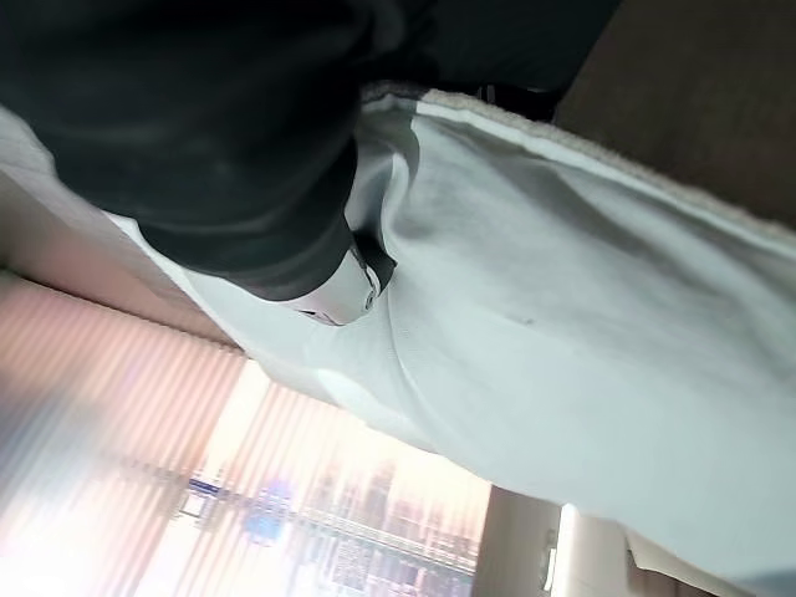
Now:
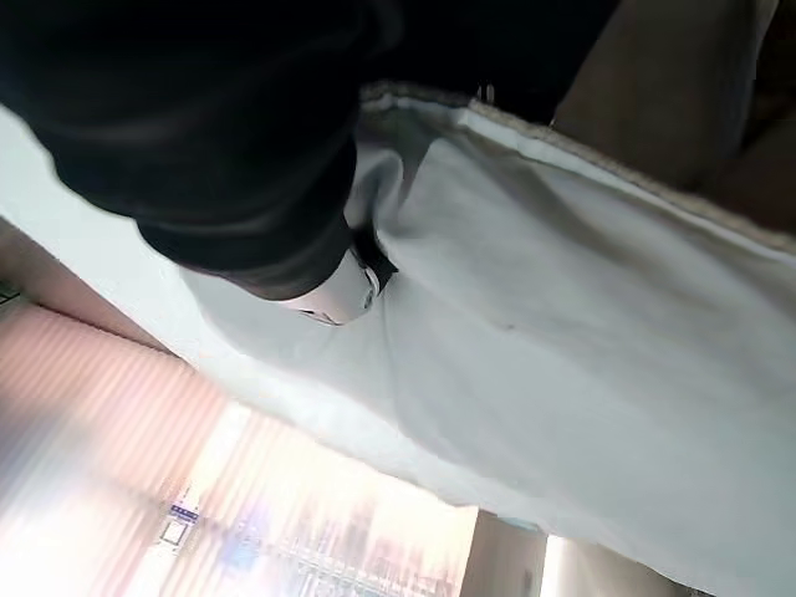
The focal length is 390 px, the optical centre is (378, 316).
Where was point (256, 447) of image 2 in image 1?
[271, 418]
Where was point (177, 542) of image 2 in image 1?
[198, 515]
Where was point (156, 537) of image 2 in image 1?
[176, 511]
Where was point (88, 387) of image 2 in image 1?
[91, 364]
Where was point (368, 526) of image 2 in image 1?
[388, 489]
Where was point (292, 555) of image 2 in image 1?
[315, 520]
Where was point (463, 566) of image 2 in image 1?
[481, 522]
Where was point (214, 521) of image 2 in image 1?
[236, 492]
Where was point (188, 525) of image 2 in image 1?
[209, 498]
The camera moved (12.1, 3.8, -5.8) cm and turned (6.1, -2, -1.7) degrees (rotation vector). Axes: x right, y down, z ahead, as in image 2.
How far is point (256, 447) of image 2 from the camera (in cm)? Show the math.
In image 1: (271, 418)
Lens distortion: small
With the camera's turn undone = (271, 418) rotated by (-6.1, 2, 1.7) degrees = (278, 459)
Disparity in x = 278 − 256 = 22 px
Pixels from centre = 278 − 378 = -100 px
Depth = (focal length × move right − pixels from centre × move ahead) ÷ disparity = (390 × 12.1 − (-100) × (-5.8)) ÷ 22 = (4719 − 580) ÷ 22 = 4139 ÷ 22 = 188.1 cm
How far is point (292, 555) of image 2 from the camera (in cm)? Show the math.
In image 1: (315, 520)
Lens distortion: small
With the camera's turn undone = (315, 520) rotated by (-6.1, 2, 1.7) degrees = (318, 573)
Disparity in x = 318 − 292 = 26 px
Pixels from centre = 318 − 378 = -60 px
Depth = (focal length × move right − pixels from centre × move ahead) ÷ disparity = (390 × 12.1 − (-60) × (-5.8)) ÷ 26 = (4719 − 348) ÷ 26 = 4371 ÷ 26 = 168.1 cm
